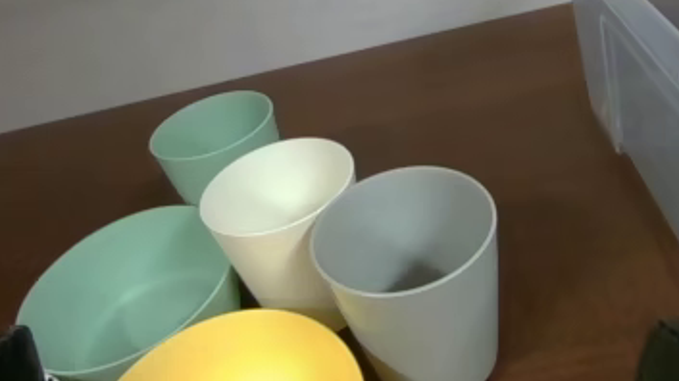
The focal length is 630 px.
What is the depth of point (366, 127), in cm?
49.4
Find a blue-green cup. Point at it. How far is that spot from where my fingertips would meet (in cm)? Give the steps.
Where the fingertips would meet: pixel (342, 357), depth ~ 9.5 cm
Blue-green cup: pixel (224, 126), depth ~ 41.0 cm
Forward = object depth - fingertip depth = 41.0 - 9.5 = 31.5 cm
Right of the fingertips ~ -8.1 cm
Down from the fingertips ~ -4.0 cm
Straight-line distance = sqrt(forward**2 + right**2 + down**2) = sqrt(31.5**2 + (-8.1)**2 + (-4.0)**2) = 32.8 cm
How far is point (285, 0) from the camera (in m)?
0.608
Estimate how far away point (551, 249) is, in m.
0.333
